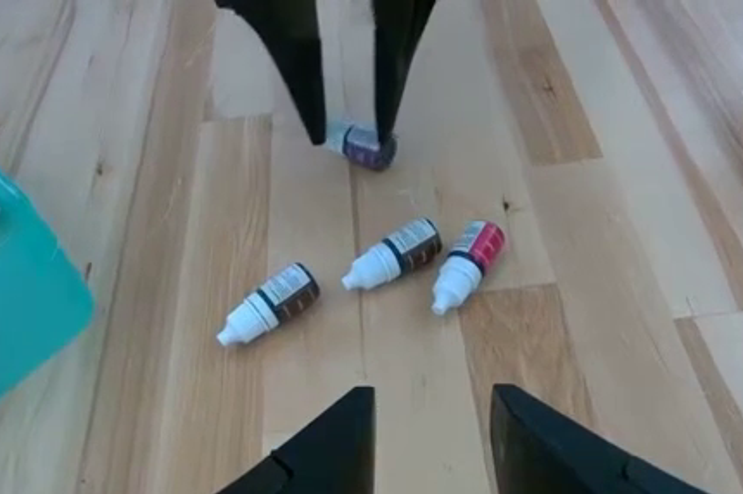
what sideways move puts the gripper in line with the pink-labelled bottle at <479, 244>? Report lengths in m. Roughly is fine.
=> Right: 0.03m.
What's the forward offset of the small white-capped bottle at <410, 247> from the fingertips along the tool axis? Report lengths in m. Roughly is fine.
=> About 0.15m.
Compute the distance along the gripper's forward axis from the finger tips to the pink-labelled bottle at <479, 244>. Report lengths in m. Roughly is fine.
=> About 0.15m.
